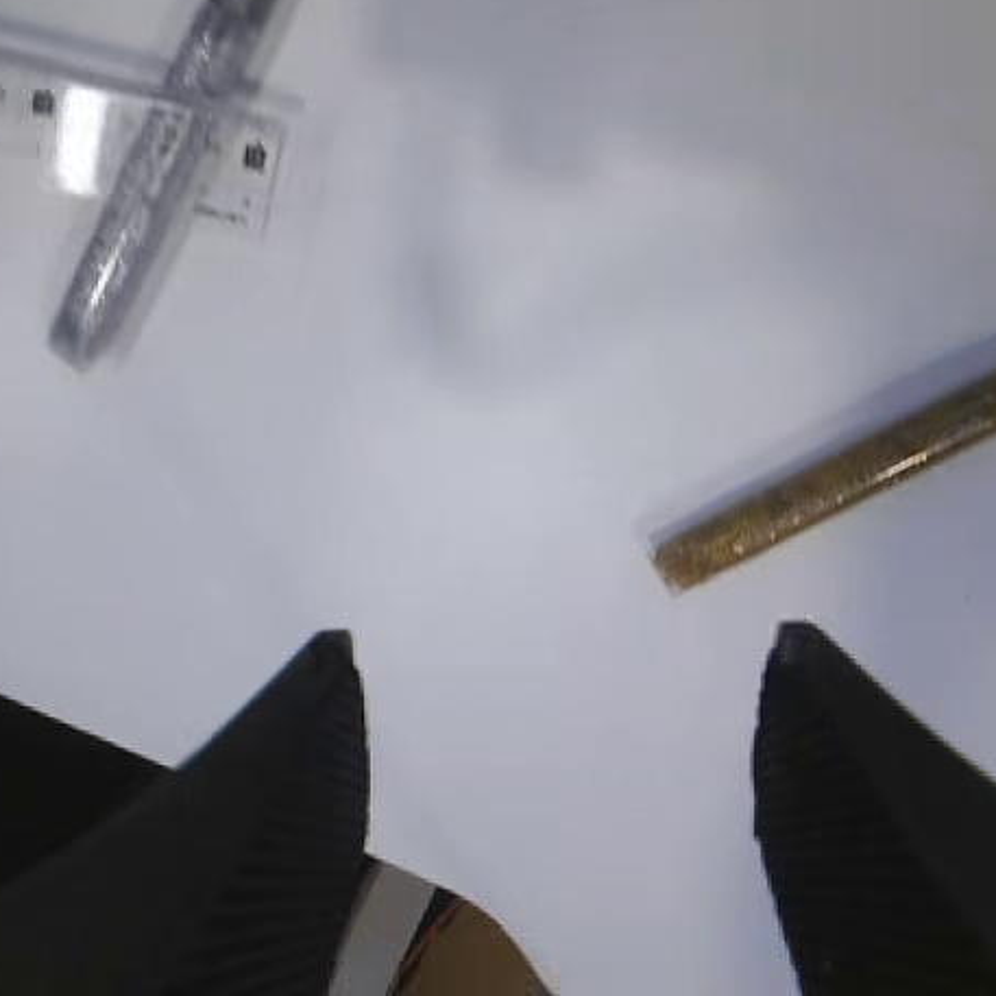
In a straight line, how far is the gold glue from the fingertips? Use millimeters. ~166 mm
